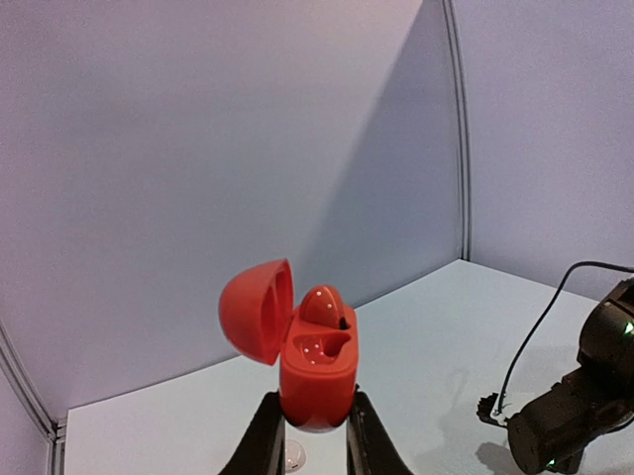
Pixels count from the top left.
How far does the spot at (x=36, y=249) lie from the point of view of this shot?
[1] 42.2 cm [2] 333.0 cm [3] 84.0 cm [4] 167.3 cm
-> 1
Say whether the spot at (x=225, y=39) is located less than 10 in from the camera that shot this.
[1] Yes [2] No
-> 2
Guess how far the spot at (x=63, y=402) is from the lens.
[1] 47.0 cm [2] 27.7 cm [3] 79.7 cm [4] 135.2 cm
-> 1
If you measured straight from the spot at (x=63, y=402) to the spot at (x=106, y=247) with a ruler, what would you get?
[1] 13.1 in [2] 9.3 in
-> 1
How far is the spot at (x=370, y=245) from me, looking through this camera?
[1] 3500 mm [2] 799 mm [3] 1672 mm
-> 2
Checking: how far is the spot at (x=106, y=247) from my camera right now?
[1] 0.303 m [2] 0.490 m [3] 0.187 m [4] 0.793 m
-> 2
